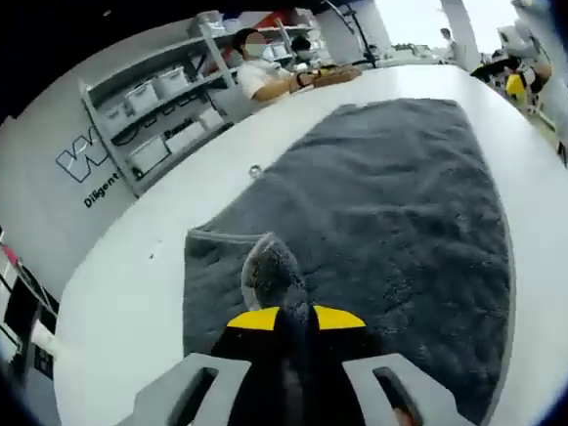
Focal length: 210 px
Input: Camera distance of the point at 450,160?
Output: Approximately 0.186 m
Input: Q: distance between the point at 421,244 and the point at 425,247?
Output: Approximately 0.005 m
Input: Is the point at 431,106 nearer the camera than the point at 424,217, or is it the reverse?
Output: The point at 424,217
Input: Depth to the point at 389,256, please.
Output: Approximately 0.155 m
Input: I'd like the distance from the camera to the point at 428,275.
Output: Approximately 0.122 m
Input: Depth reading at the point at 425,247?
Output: Approximately 0.139 m
